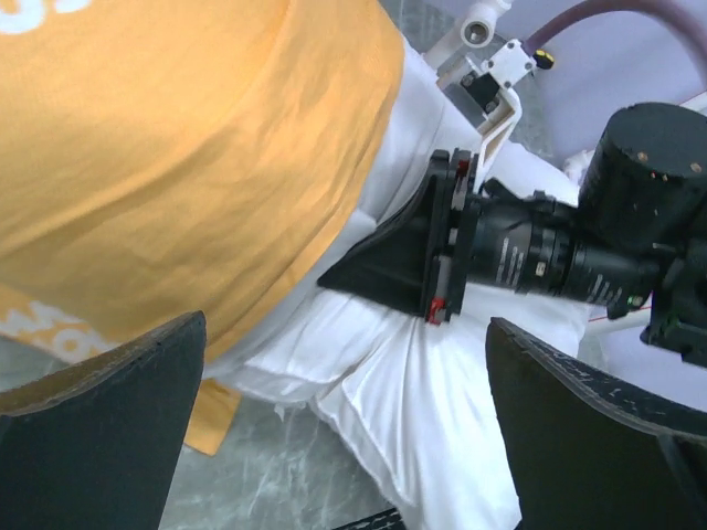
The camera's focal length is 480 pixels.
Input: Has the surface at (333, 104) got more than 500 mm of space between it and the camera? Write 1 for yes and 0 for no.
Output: 0
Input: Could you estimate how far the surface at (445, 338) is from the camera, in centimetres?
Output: 32.4 cm
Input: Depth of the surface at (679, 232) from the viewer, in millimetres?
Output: 239 mm
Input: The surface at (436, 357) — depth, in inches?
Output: 12.6 in
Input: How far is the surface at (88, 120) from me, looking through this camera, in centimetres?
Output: 19.4 cm
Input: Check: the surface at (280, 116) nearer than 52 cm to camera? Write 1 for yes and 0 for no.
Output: 1
